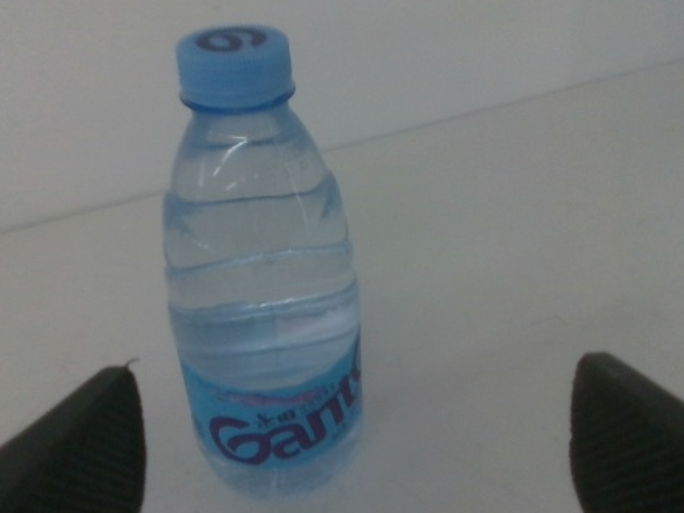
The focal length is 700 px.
- Tell me whether the bottle is left or right of the end effector.
Options: right | left
- left
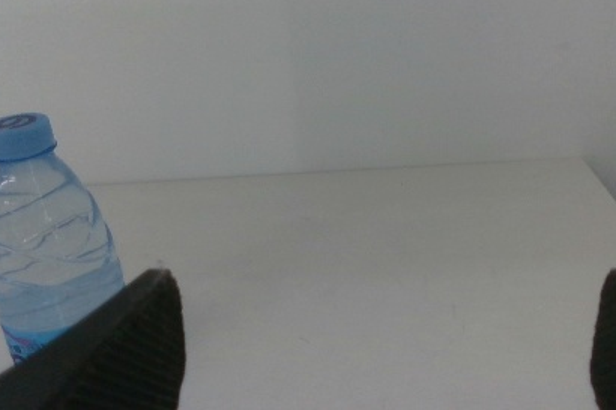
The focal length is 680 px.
- Tell me whether the bottle is left or right of the end effector.
Options: left | right
- left
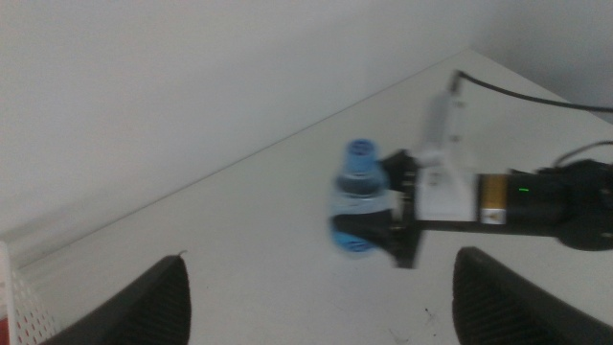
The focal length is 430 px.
- Tell me whether the bottle is left or right of the end effector.
Options: right | left
- right
